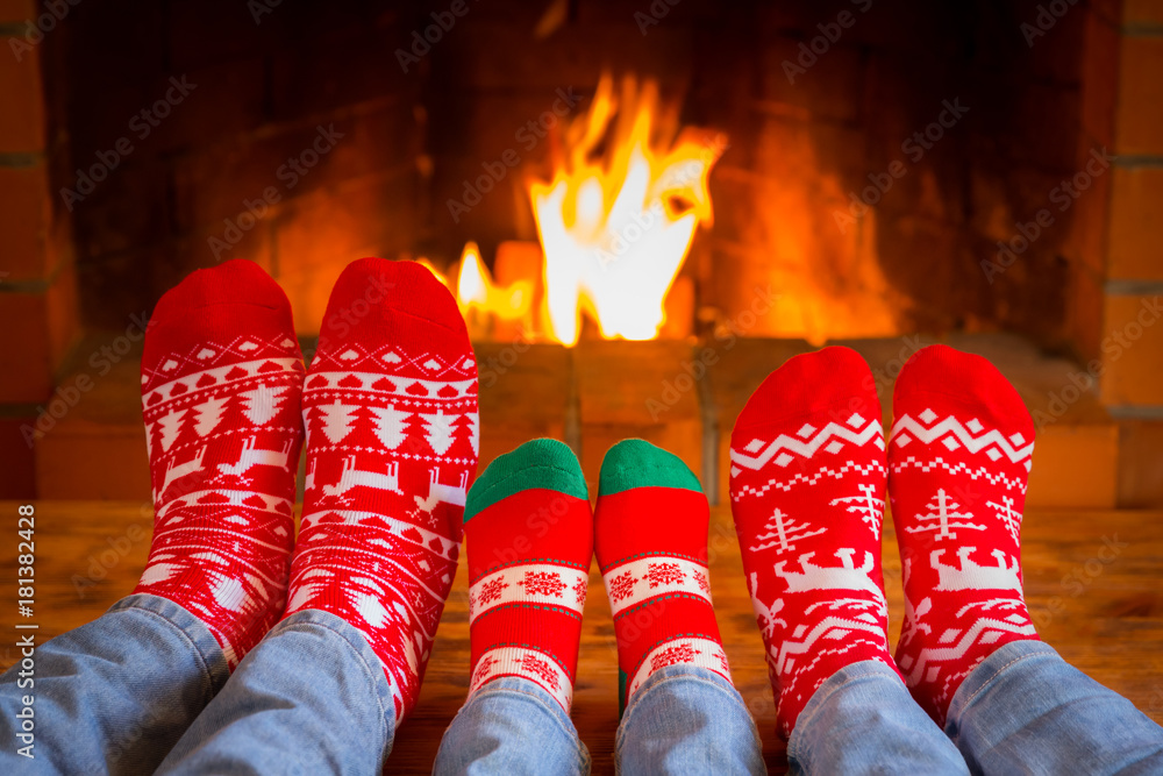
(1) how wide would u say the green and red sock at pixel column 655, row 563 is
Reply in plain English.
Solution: The green and red sock at pixel column 655, row 563 has a width of 6.5cm.
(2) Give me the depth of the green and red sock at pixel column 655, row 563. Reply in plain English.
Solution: The green and red sock at pixel column 655, row 563 has a depth from the camera of 101.2cm.
